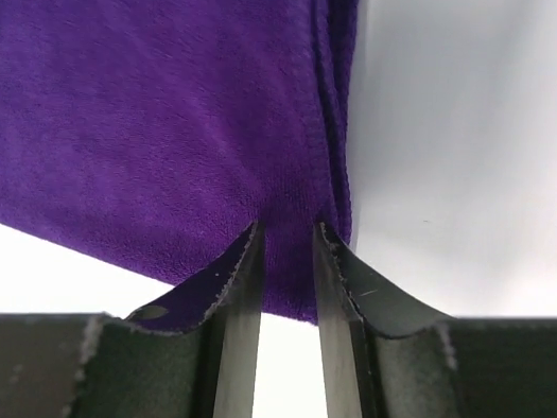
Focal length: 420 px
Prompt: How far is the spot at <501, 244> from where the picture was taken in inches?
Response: 5.2

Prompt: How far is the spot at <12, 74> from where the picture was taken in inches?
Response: 7.4

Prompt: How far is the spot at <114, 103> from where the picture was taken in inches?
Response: 6.8

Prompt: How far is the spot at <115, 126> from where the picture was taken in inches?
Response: 6.9

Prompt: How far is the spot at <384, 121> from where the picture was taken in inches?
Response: 5.3

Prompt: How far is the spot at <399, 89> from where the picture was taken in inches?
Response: 5.0

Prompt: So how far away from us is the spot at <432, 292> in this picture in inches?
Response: 5.9

